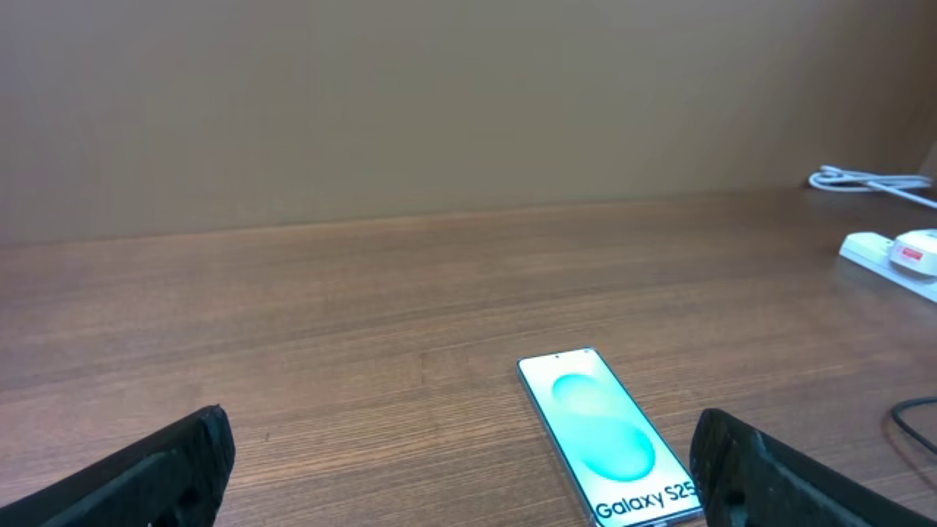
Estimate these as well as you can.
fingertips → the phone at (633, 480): 23.2 cm
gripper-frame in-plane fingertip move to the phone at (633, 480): 9.8 cm right, then 16.8 cm down
